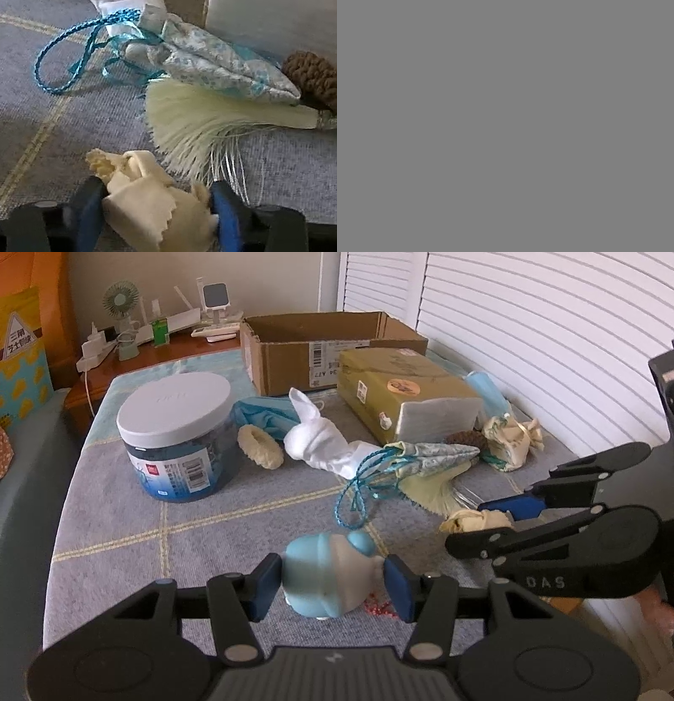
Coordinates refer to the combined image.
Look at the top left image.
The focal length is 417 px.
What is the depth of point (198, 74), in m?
0.17
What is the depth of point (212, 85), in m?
0.17
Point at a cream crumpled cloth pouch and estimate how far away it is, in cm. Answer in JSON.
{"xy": [157, 211], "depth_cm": 12.0}
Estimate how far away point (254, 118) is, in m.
0.19
